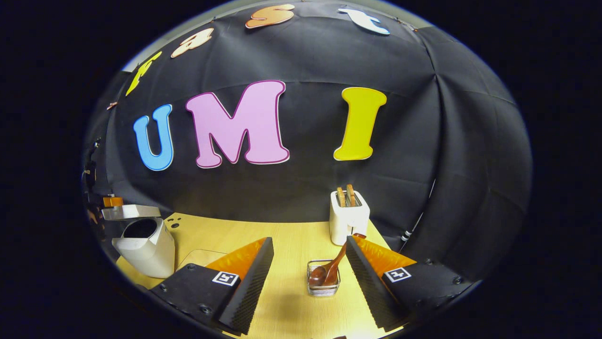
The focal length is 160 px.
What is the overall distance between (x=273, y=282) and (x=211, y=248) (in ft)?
1.02

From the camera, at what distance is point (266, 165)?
1.704ft

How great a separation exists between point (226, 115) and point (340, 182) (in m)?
0.51

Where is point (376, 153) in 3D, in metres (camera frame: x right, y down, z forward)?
(0.304, -0.077, 0.557)

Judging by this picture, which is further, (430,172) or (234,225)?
(234,225)

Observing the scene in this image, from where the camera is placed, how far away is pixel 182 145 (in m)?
0.45

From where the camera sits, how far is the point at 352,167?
583 millimetres

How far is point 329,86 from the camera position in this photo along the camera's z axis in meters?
0.42

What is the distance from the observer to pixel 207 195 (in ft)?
1.86

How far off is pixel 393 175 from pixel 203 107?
0.79m

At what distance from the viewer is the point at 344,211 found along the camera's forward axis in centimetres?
45.1

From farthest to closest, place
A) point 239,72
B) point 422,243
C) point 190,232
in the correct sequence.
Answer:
point 190,232, point 422,243, point 239,72

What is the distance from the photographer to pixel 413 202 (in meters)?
0.53

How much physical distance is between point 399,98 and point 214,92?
2.183ft

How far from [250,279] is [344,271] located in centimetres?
42.3

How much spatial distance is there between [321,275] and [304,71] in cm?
65.2

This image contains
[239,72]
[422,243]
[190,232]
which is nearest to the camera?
[239,72]

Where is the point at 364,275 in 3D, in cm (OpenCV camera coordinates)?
(4.5, 8.4, 7.5)

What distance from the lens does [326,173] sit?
22.52 inches

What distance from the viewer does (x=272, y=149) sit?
0.48 meters

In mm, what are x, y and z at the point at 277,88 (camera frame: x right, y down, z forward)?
(-74, -283, 404)

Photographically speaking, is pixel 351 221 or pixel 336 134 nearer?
pixel 351 221

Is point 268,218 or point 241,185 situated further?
point 268,218
